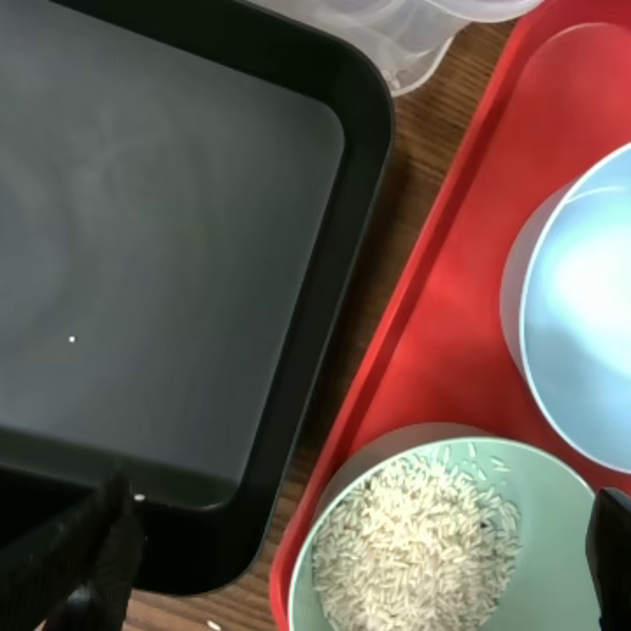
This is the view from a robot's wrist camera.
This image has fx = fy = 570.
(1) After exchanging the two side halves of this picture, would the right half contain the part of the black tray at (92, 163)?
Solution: yes
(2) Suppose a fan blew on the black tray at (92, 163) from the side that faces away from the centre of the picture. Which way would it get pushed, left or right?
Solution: right
